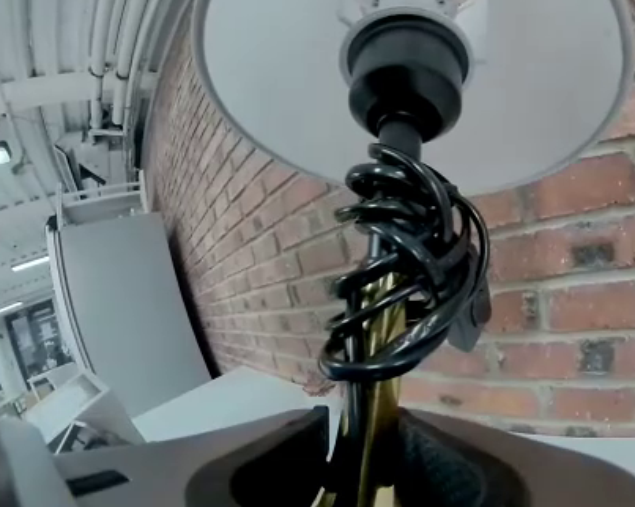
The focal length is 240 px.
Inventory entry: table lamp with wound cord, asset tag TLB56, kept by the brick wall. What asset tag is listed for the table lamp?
The table lamp's asset tag is TLB56.
From where the camera sits, does the brass stem at pixel (386, 399) lie nearer than the spot at pixel (196, 207)? True or false?
True
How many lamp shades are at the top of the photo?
One
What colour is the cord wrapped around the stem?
The cord is black.
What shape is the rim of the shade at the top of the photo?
Round
